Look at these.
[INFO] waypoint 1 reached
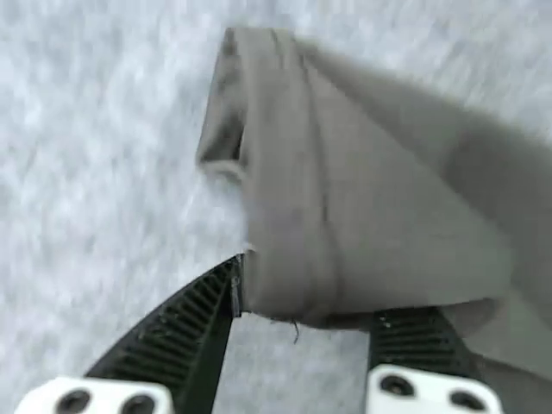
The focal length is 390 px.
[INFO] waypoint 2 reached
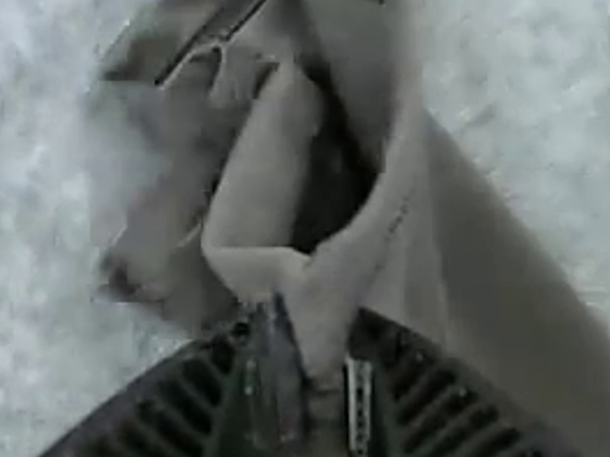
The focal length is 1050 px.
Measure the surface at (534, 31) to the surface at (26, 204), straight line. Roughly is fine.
12cm
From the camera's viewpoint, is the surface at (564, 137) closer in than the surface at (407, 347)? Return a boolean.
False
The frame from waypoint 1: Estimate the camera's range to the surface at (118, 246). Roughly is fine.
14cm
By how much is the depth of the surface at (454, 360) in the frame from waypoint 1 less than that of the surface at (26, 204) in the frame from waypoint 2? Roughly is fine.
13cm
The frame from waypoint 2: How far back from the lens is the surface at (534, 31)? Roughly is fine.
23cm
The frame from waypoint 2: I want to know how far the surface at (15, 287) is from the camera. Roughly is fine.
21cm
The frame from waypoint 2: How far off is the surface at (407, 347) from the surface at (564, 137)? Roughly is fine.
13cm
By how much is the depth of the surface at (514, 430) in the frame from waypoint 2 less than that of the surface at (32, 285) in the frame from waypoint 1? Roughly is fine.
4cm
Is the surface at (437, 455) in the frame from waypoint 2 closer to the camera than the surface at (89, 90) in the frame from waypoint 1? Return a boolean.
True
